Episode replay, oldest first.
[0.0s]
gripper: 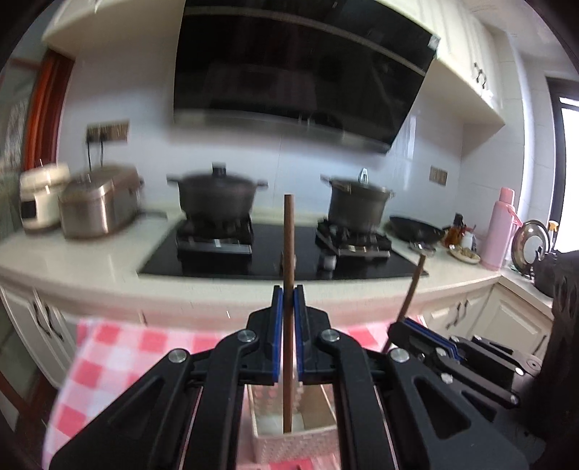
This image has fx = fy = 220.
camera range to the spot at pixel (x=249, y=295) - 41.6 centimeters
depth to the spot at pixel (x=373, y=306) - 46.8 centimeters
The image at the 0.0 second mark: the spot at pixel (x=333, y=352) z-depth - 7.4 centimeters
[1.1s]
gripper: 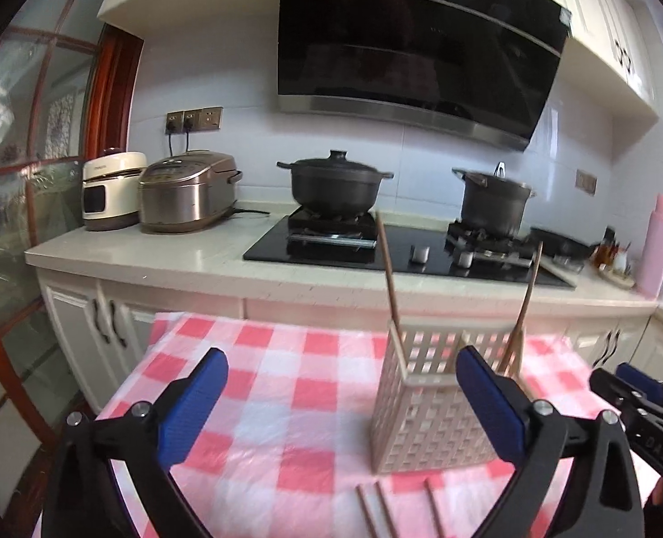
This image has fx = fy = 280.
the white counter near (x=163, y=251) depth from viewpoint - 52.9 centimeters
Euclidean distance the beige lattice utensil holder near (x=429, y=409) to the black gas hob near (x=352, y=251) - 44.1 centimeters
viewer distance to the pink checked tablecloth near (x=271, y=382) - 35.0 centimeters
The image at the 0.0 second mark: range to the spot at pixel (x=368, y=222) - 67.1 centimeters
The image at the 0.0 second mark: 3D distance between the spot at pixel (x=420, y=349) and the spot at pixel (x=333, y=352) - 8.5 centimeters
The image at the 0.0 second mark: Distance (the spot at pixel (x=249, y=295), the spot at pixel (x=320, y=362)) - 36.1 centimeters
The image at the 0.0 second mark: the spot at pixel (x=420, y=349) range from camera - 11.4 centimeters
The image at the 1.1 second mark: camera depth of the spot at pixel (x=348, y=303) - 44.8 centimeters
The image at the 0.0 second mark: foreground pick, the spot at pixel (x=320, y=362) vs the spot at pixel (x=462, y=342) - The spot at pixel (x=320, y=362)
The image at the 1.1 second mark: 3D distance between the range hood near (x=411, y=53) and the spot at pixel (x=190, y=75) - 83.2 centimeters
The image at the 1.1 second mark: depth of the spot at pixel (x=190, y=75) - 80.7 centimeters
